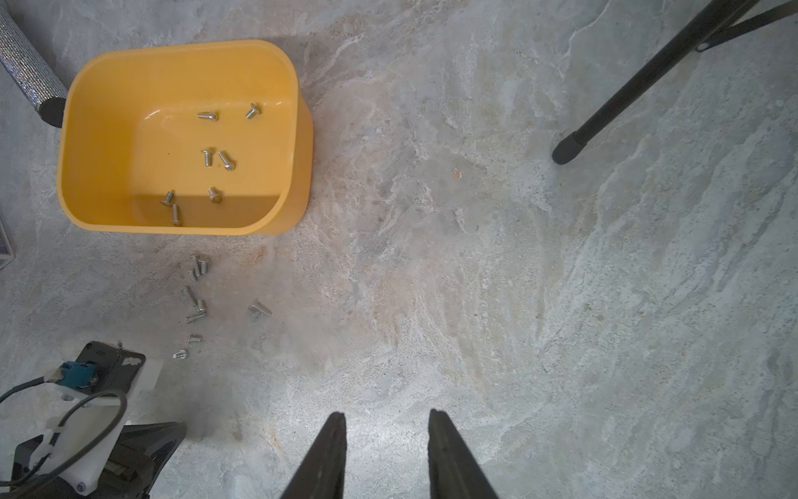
The forward distance from the fingertips along the approach axis to the yellow storage box located at (181, 52) is 25 cm.
For the arm to point straight at the yellow storage box located at (181, 52), its up/down shift in the gripper's own frame is 14 cm up.
To line up with the yellow storage box located at (181, 52), the gripper must shift left.
